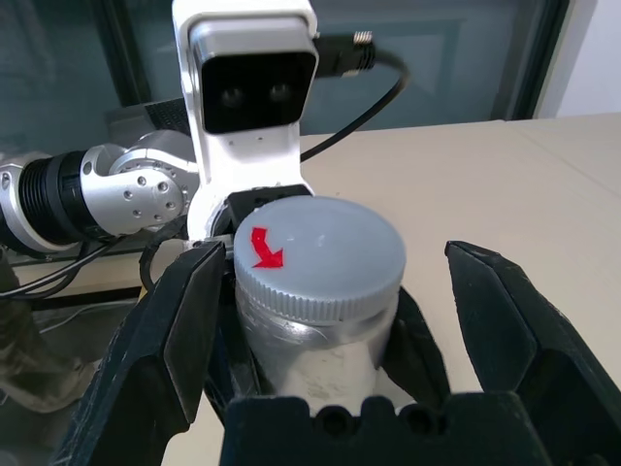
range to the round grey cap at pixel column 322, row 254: 112 mm
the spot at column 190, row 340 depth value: 92 mm
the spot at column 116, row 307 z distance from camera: 1260 mm
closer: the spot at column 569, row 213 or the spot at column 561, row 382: the spot at column 561, row 382
